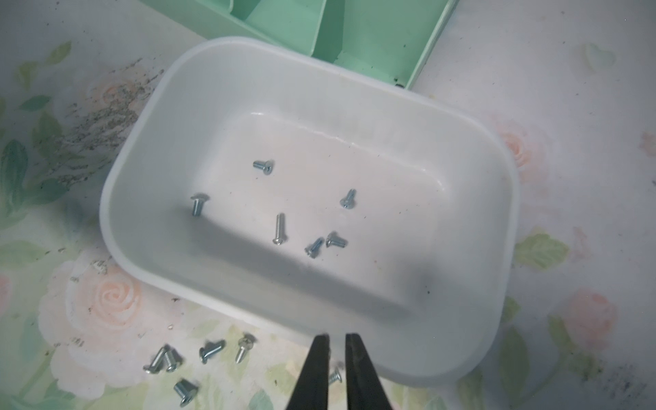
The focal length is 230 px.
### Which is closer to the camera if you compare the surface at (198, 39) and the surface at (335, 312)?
The surface at (335, 312).

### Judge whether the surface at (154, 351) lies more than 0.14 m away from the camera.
Yes.

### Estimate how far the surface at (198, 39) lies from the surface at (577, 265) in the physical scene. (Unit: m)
Roughly 0.421 m.

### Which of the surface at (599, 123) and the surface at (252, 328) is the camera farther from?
The surface at (599, 123).

